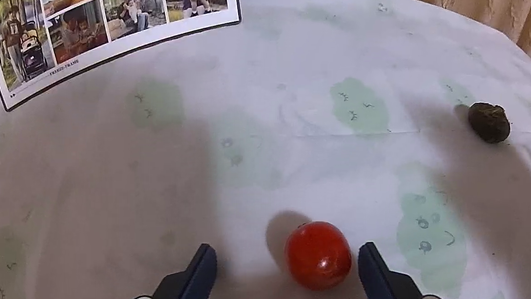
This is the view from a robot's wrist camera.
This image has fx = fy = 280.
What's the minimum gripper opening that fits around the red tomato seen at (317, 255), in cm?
~2.8cm
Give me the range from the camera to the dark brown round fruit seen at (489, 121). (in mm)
~184mm
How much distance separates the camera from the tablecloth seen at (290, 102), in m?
~0.198m
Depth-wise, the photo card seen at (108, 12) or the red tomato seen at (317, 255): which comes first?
the red tomato
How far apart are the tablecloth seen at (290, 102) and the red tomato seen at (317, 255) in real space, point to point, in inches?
~4.8in
